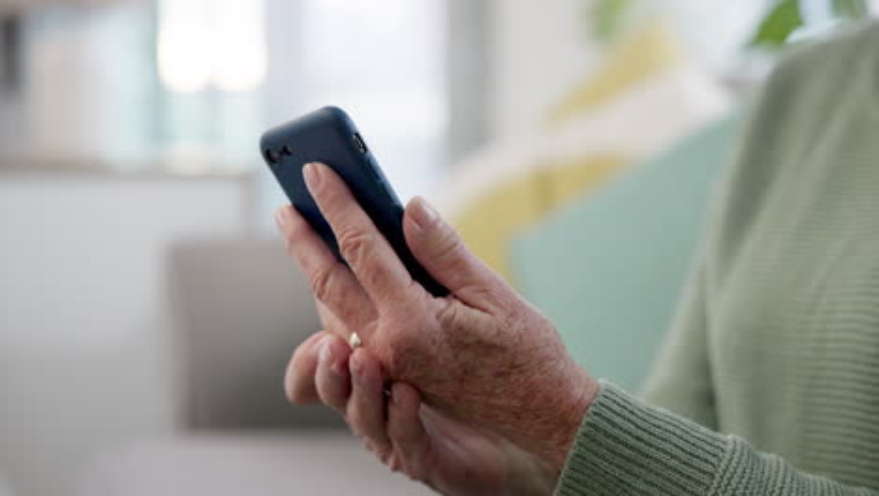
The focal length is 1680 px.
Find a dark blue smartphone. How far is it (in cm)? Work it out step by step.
Location: (352, 168)
Endpoints: (286, 124), (447, 294)
Apparent size = sqrt((447 - 286)^2 + (294 - 124)^2) = 234 px
Physical size: about 12.5 cm
Depth = focal length * physical size / apparent size = 1680 * 12.5 / 234 = 89.7 cm
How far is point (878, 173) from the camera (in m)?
1.108
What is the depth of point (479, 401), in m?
0.916
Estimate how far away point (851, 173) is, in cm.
113.1
